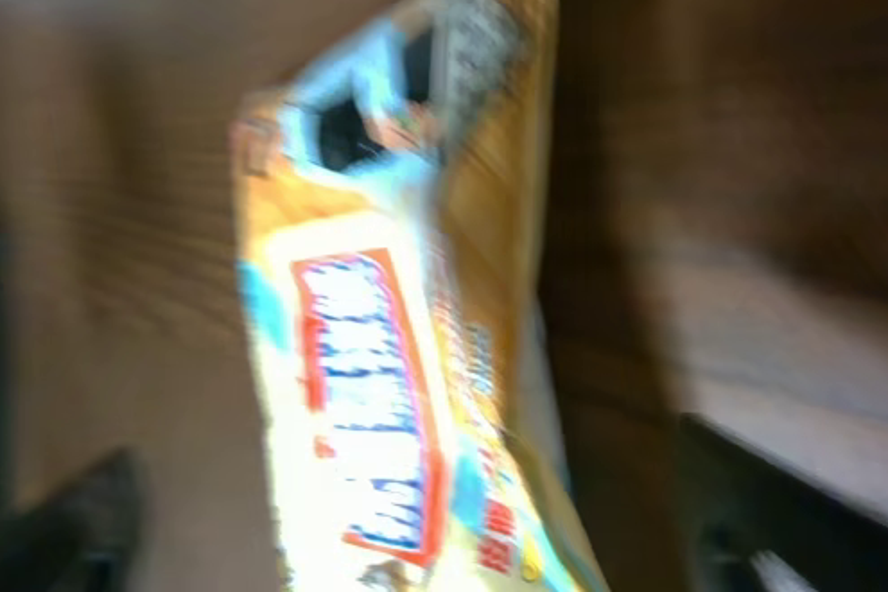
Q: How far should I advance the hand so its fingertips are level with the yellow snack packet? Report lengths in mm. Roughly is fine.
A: 56
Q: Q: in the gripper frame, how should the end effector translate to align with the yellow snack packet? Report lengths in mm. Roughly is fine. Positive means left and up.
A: [0, 40]
